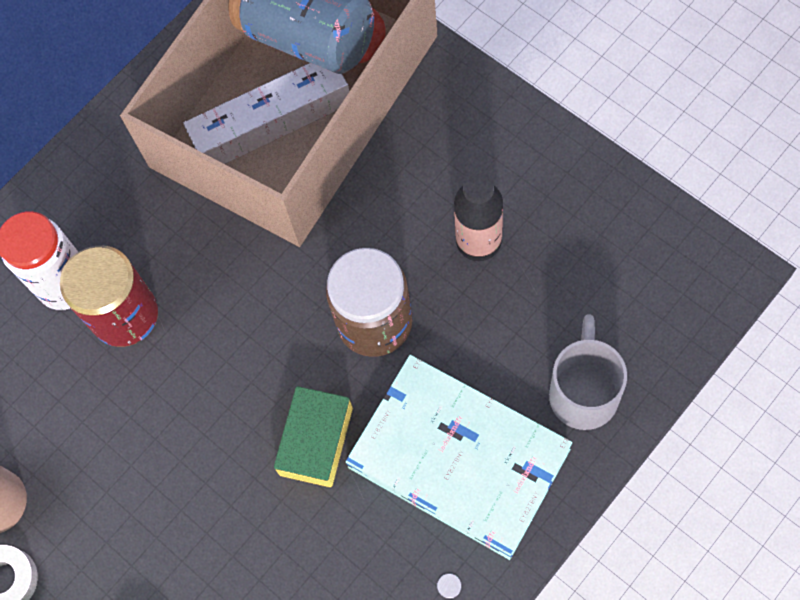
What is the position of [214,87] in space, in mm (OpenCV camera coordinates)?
(-212, -243, 1422)

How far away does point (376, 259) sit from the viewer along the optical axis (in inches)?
47.75

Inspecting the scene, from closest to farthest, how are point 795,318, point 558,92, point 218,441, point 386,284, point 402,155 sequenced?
point 386,284 → point 218,441 → point 402,155 → point 795,318 → point 558,92

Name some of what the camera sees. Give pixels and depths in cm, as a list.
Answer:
- book (459, 456): 123.0 cm
- jar (369, 302): 119.8 cm

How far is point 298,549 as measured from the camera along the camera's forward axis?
123.8cm

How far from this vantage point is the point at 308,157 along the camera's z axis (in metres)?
1.25

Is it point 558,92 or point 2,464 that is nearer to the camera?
point 2,464

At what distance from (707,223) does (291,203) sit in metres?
0.44

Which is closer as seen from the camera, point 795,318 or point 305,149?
point 305,149

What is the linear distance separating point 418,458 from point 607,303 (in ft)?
0.86

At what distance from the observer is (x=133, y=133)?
131.3 cm

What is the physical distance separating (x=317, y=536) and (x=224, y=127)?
0.45 meters

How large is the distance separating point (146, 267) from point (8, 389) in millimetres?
193

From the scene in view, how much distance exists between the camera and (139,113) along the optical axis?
51.40 inches

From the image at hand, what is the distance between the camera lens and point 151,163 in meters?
1.38

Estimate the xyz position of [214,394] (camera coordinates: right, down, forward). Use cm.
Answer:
(-19.3, 9.9, 129.9)

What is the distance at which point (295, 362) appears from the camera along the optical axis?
130.5 centimetres

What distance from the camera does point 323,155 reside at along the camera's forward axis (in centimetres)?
128.0
